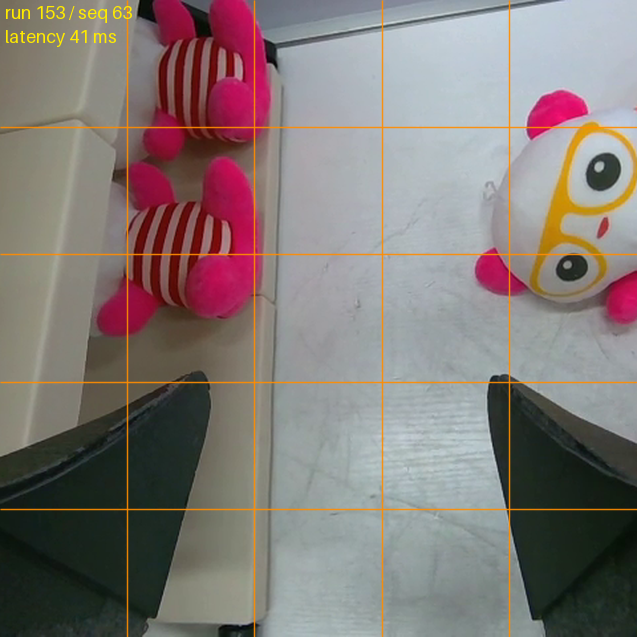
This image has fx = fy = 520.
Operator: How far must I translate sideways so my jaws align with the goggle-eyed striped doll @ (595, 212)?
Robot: Right by 14 cm.
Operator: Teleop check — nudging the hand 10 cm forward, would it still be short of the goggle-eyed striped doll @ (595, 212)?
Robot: Yes.
